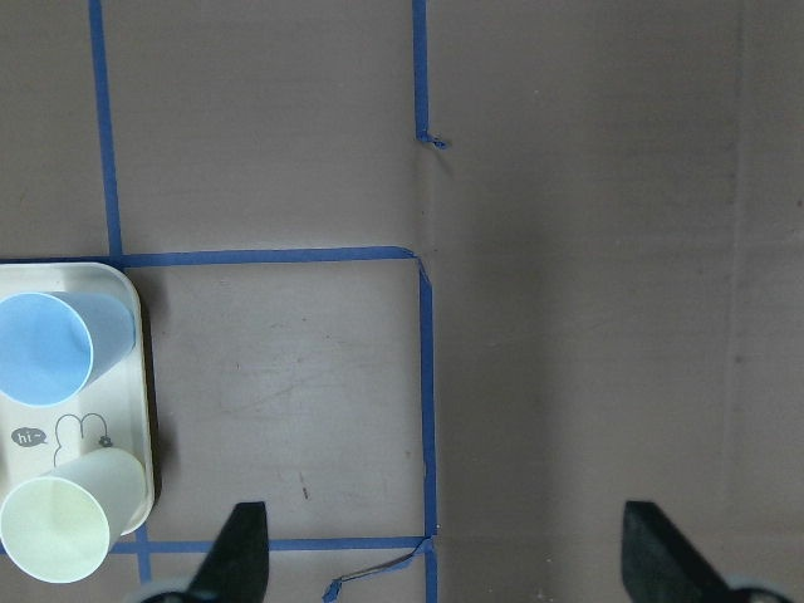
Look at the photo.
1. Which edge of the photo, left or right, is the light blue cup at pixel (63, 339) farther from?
right
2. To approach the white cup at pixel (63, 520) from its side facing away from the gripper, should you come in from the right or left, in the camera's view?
left
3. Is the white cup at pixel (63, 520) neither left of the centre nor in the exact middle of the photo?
no
